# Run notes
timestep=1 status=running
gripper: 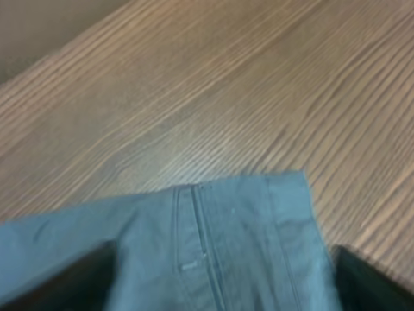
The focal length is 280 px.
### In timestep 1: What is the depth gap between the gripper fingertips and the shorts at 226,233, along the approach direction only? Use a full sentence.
In the gripper's forward direction, the gap from the tips to the shorts at 226,233 measures 13.0 centimeters.

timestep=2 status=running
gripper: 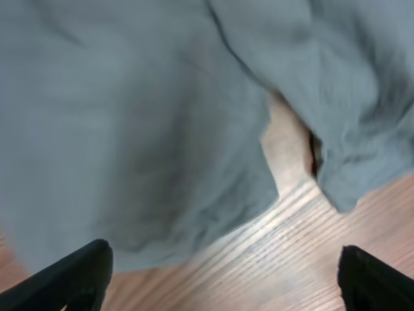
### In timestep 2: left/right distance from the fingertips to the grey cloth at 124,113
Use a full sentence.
I need to move sideways to line up with the grey cloth at 124,113, and the move is 8.9 centimeters to the left.

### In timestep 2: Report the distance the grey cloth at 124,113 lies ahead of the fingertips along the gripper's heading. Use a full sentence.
The approach depth from the fingertips to the grey cloth at 124,113 is about 16.2 centimeters.

